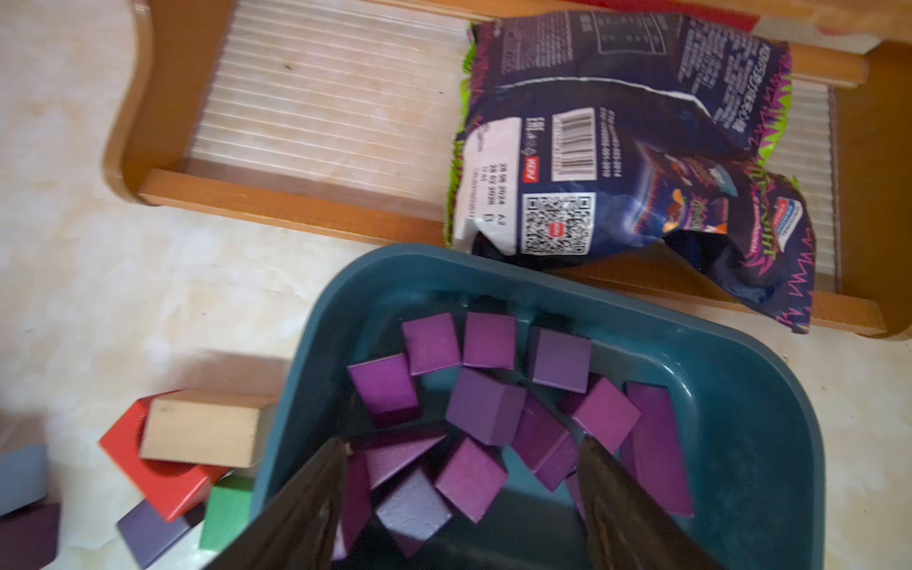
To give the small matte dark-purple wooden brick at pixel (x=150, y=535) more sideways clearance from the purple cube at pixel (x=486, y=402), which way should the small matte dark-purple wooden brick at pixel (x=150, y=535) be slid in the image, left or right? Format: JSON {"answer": "left"}
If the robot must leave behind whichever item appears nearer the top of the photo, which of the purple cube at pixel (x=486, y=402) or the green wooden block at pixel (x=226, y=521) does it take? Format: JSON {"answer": "the green wooden block"}
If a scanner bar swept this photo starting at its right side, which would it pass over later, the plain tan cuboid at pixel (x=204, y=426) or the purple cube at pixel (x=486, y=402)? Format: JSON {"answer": "the plain tan cuboid"}
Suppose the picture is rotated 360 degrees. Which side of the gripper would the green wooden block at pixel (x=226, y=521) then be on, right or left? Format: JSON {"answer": "left"}
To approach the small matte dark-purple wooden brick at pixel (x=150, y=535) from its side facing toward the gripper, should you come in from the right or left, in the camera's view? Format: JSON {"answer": "right"}
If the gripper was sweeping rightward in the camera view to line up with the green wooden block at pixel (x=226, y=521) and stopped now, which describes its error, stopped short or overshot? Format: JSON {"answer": "overshot"}
